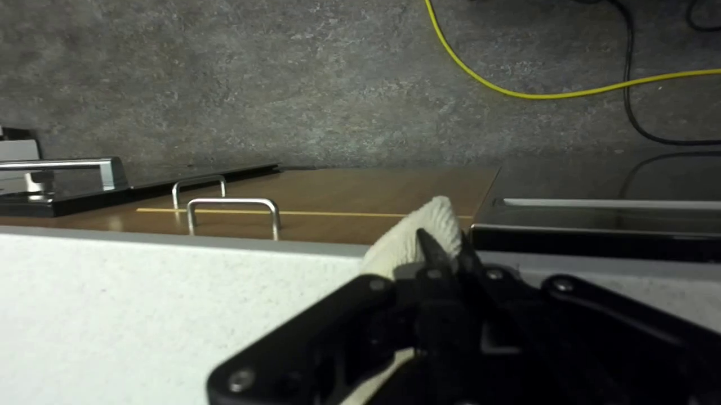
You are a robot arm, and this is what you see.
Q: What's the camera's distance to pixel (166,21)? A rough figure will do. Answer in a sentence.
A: That's 1.4 m.
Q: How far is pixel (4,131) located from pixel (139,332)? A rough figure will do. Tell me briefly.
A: Roughly 2.0 m in a straight line.
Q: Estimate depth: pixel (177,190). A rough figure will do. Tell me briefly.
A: Maybe 0.6 m.
